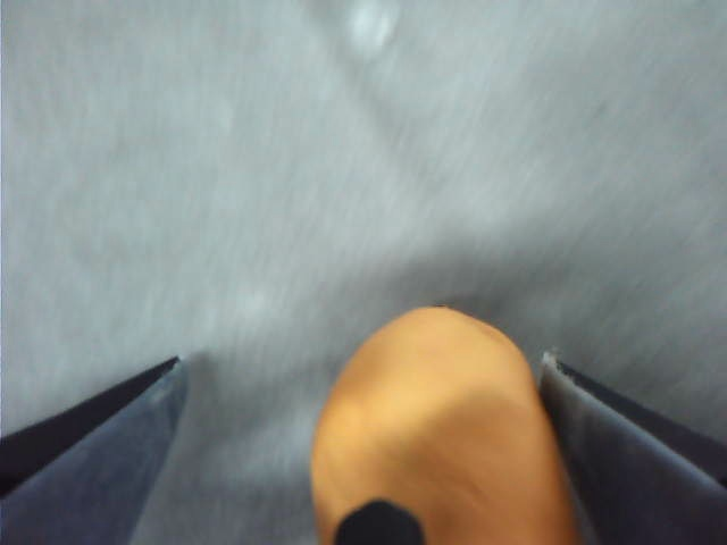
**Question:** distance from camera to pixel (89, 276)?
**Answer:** Looks like 13 cm.

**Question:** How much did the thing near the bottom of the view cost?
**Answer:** The photo doesn't show a price, so I can't tell what it cost.

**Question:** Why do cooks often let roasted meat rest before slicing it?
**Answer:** Resting helps the meat hold on to more of its juices when it is cut.

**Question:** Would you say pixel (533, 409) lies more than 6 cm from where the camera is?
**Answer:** Yes.

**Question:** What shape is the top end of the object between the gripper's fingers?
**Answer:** Its top end is rounded, like a dome.

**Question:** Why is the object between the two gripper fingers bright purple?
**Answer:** It isn't purple; it's orange.

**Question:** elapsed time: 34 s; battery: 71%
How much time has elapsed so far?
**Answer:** 34 seconds

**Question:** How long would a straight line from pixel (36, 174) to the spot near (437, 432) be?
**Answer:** The distance is about 12 cm.

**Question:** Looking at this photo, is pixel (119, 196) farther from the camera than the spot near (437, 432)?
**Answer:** Yes.

